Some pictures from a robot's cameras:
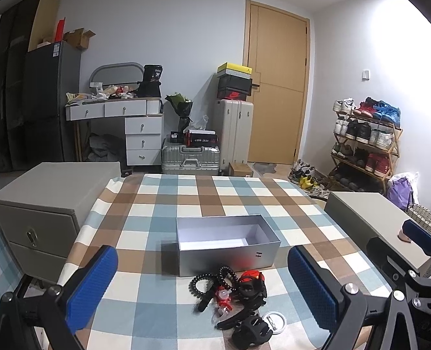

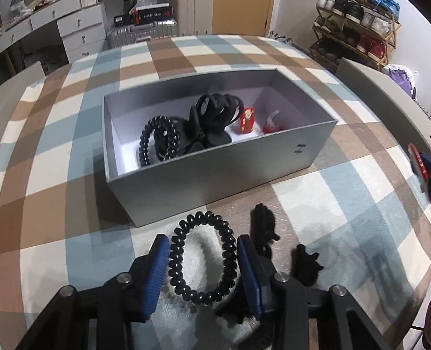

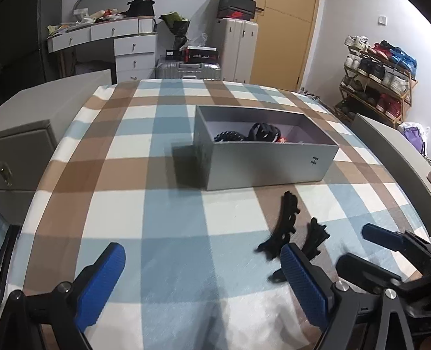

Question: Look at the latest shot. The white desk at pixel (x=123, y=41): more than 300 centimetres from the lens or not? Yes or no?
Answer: No.

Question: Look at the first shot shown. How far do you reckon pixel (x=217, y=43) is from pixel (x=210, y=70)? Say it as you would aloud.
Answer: Thirty-four centimetres.

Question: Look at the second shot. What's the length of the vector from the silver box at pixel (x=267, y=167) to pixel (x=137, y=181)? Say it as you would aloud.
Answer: Ten centimetres.

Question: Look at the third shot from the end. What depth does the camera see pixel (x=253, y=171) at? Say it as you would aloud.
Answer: Two hundred twenty-two centimetres.

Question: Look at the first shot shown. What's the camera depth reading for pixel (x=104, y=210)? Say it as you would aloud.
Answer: Forty-seven centimetres.

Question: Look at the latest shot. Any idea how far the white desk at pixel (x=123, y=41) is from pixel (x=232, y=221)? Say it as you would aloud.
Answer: One hundred sixty-eight centimetres.

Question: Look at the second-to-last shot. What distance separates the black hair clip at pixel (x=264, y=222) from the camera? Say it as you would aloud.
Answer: Fifteen centimetres.

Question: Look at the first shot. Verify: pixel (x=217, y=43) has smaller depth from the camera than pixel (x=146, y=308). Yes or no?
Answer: No.

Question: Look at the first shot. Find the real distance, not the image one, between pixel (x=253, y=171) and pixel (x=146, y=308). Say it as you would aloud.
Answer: Two hundred seven centimetres.

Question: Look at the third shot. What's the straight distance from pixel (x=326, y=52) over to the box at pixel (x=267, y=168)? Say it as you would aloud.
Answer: Two hundred forty-three centimetres.

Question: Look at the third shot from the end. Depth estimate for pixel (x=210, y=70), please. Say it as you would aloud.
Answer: Two hundred two centimetres.

